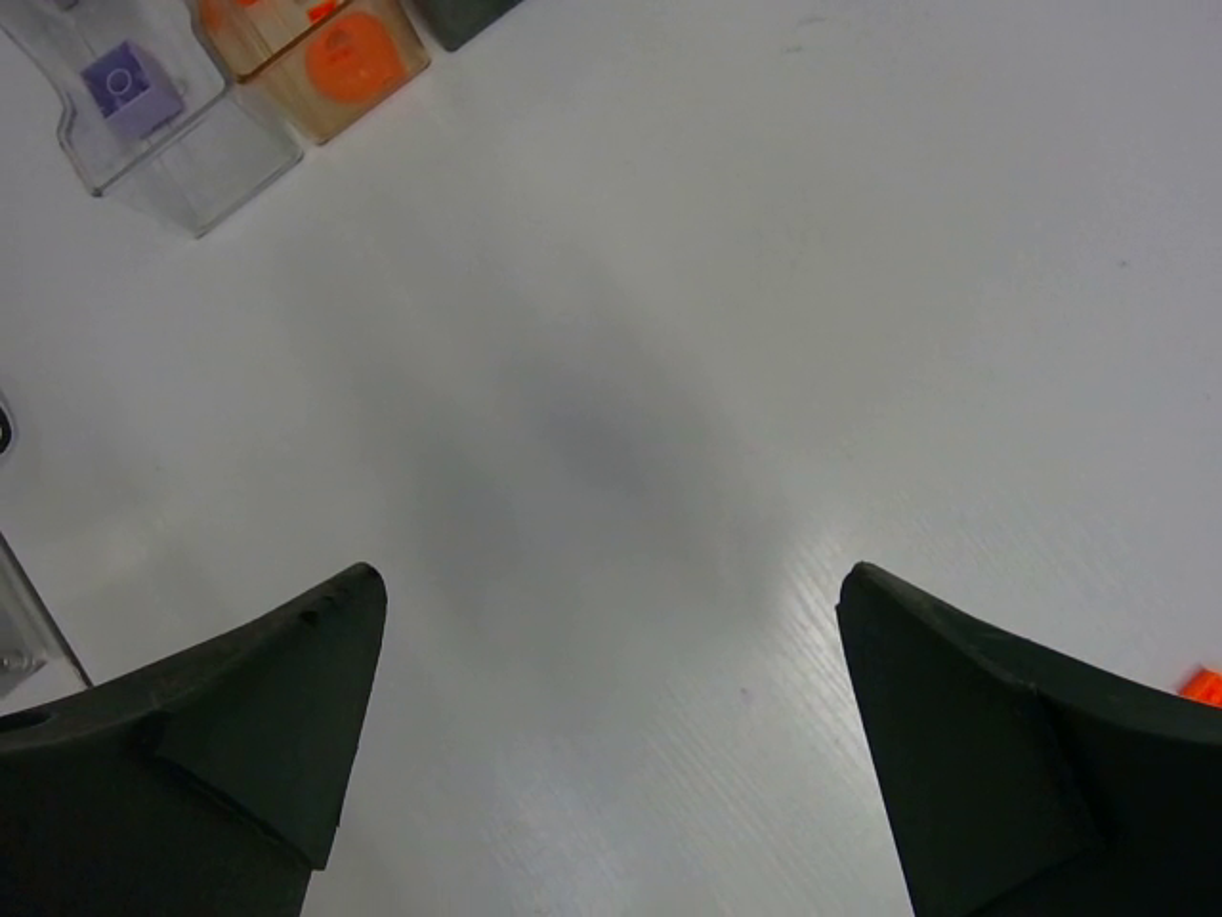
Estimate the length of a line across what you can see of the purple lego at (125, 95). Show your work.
Physical size ≈ 3.8 cm
Opposite edges: (102, 111), (164, 69)
Size in pixels = √((164 − 102)² + (111 − 69)²) = 75 px
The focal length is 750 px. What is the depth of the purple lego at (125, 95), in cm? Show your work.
Depth = focal length × physical size / size in pixels = 750 × 3.8 / 75 = 38.0 cm
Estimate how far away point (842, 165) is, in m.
0.35
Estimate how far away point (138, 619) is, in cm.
37.3
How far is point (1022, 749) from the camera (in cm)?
8.2
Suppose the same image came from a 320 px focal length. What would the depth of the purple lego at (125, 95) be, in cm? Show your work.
Depth = focal length × physical size / size in pixels = 320 × 3.8 / 75 = 16.2 cm
